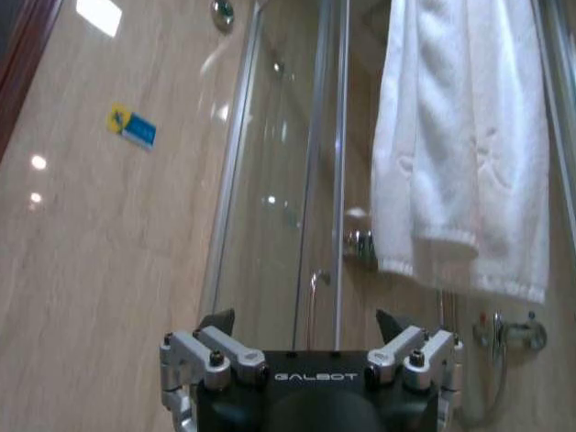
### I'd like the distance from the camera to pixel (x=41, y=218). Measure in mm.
681 mm

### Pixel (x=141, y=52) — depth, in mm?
887 mm

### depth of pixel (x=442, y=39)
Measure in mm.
529 mm

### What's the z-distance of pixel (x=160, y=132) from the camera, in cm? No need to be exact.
89 cm

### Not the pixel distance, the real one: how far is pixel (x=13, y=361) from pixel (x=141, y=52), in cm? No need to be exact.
66 cm

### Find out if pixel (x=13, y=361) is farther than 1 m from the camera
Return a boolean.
false

